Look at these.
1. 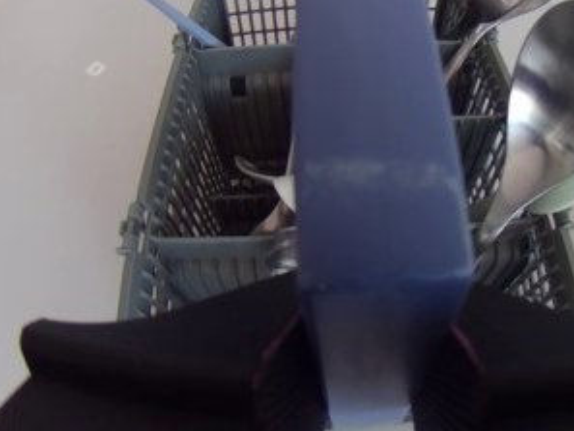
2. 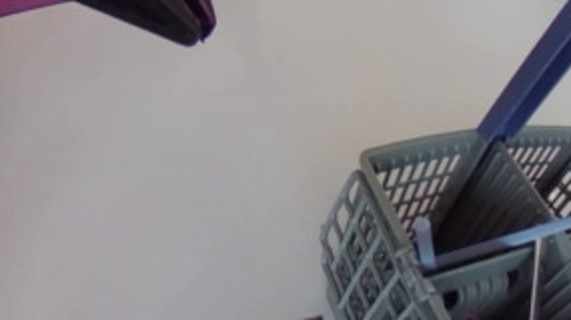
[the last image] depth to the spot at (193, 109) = 0.368 metres.
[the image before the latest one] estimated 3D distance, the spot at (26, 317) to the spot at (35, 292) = 0.019 metres.
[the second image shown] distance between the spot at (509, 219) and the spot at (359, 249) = 0.072 metres.
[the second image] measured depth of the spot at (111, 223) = 0.288 metres.
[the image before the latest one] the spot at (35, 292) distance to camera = 0.257 metres.
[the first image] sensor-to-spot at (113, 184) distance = 0.297 metres.
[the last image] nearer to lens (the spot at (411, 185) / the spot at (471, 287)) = The spot at (471, 287).
